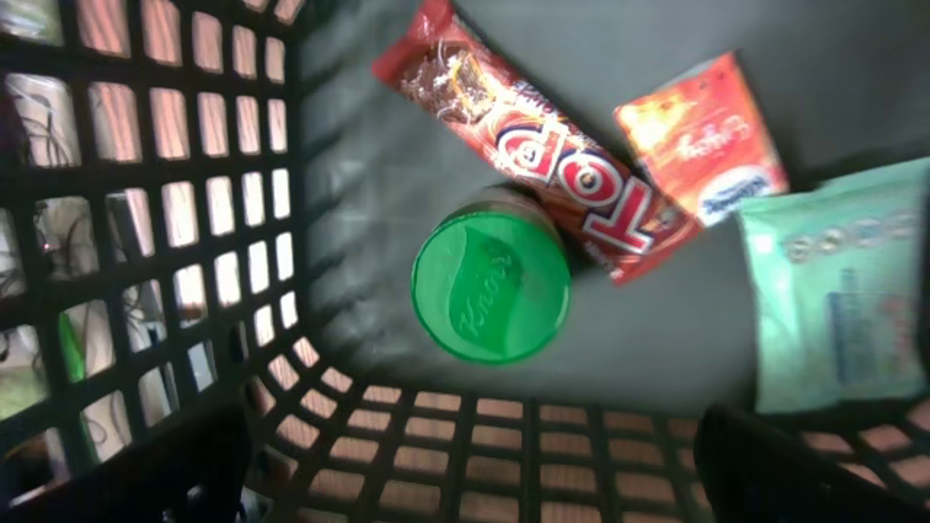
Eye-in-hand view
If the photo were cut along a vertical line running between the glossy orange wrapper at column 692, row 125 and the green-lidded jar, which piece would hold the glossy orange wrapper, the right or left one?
right
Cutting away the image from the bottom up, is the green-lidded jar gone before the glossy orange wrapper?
yes
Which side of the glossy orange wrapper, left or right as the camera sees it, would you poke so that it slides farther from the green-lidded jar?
left
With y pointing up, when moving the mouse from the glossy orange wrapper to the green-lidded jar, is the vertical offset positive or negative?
negative
